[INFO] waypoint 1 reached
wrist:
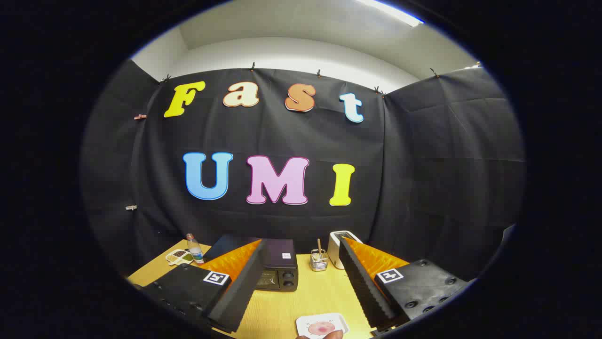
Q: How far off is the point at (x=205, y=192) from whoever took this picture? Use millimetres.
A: 756 mm.
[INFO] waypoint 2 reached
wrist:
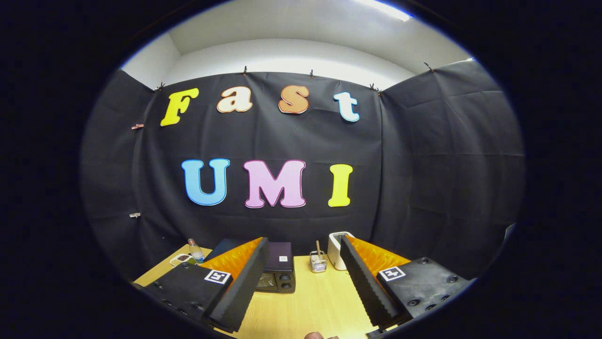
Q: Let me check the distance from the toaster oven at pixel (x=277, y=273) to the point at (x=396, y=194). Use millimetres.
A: Estimated: 980 mm.
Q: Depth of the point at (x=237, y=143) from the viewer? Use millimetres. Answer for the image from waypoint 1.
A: 809 mm or so.
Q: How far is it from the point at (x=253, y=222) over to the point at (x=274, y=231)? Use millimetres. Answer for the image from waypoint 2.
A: Looks like 145 mm.
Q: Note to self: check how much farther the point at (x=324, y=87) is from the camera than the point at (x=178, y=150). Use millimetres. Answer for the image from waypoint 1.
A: The point at (x=324, y=87) sits 254 mm further back.
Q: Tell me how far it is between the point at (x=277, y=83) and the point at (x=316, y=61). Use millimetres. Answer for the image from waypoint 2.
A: Straight line: 502 mm.
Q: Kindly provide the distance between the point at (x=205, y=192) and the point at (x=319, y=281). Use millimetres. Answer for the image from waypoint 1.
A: About 839 mm apart.
